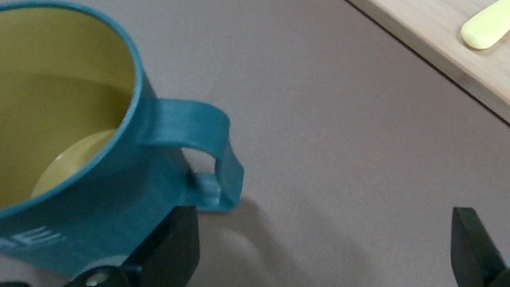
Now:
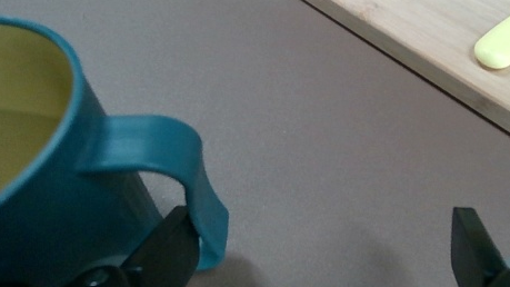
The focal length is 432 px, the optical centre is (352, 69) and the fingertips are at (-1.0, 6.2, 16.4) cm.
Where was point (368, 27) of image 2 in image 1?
[369, 3]
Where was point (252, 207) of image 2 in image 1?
[263, 154]
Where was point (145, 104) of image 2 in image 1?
[172, 61]
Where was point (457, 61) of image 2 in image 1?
[445, 40]
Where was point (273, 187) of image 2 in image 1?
[281, 139]
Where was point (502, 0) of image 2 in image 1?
out of view
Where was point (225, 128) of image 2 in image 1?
[240, 86]
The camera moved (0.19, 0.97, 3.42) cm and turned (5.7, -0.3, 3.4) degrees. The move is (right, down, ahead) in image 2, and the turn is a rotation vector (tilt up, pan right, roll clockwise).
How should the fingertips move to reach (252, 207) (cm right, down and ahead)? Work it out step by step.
Same point in image 1: (263, 154)
Lens distortion: small
Corrected for the turn = (263, 154) rotated by (-5.7, 0.3, -3.4) degrees = (270, 205)
Shift in x = 270 − 252 = 18 px
Pixels from centre = 270 − 352 = -82 px
Depth = (focal length × move right − pixels from centre × move ahead) / shift = (432 × 0.19 − (-82) × 3.42) / 18 = (82.08 − (-280.44)) / 18 = 362.52 / 18 = 20.1 cm
Right of the camera = (x − centre x) × depth / focal length = (252 − 352) × 20.1 / 432 = -4.7 cm
Down from the camera = (y − centre y) × depth / focal length = (207 − 69) × 20.1 / 432 = 6.4 cm
Offset = (right, down, depth) − fingertips = (-4.7, 6.4, 20.1) − (-1.0, 6.2, 16.4) = (-3.7, 0.2, 3.7) cm
Between the fingers? no
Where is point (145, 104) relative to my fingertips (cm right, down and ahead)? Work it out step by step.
Same point in image 1: (172, 61)
Lens distortion: small
Corrected for the turn = (172, 61) rotated by (-5.7, 0.3, -3.4) degrees = (175, 115)
Shift in x = 175 − 145 = 30 px
Pixels from centre = 175 − 352 = -177 px
Depth = (focal length × move right − pixels from centre × move ahead) / shift = (432 × 0.19 − (-177) × 3.42) / 30 = (82.08 − (-605.34)) / 30 = 687.42 / 30 = 22.9 cm
Right of the camera = (x − centre x) × depth / focal length = (145 − 352) × 22.9 / 432 = -11.0 cm
Down from the camera = (y − centre y) × depth / focal length = (104 − 69) × 22.9 / 432 = 1.9 cm
Offset = (right, down, depth) − fingertips = (-11.0, 1.9, 22.9) − (-1.0, 6.2, 16.4) = (-10.0, -4.3, 6.5) cm
Between the fingers? no
